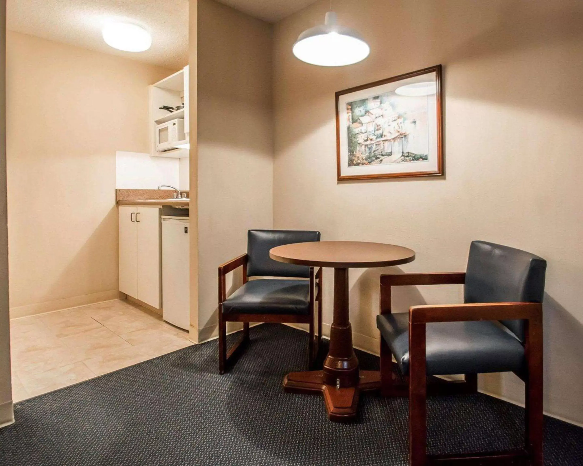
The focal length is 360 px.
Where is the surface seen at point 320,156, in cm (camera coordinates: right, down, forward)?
(22, -58, 270)

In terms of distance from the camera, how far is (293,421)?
169 cm

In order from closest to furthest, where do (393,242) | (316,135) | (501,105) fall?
(501,105), (393,242), (316,135)

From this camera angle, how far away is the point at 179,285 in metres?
2.82

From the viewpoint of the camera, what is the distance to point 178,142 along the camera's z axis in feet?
11.3

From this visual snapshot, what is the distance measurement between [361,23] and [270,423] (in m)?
2.46

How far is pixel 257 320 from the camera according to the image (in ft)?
6.75

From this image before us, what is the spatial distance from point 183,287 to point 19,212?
1.70 meters

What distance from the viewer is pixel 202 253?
264 centimetres

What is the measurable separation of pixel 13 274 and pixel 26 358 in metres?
1.17

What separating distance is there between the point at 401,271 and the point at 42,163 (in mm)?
3221

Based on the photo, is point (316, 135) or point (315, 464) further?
point (316, 135)

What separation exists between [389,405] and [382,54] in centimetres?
206

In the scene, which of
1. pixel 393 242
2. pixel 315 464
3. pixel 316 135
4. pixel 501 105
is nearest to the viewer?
pixel 315 464

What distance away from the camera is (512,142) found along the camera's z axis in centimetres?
178

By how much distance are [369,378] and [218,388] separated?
840 millimetres

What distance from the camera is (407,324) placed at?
166 centimetres

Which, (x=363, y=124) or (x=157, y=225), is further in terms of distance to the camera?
(x=157, y=225)

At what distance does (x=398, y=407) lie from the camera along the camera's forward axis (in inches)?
70.8

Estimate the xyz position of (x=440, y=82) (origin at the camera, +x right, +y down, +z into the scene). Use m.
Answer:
(0.84, -0.85, 2.02)

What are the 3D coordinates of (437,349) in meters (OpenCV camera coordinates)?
(0.54, 0.43, 1.34)

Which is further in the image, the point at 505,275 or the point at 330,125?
the point at 330,125

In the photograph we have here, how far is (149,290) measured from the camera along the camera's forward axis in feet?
10.5
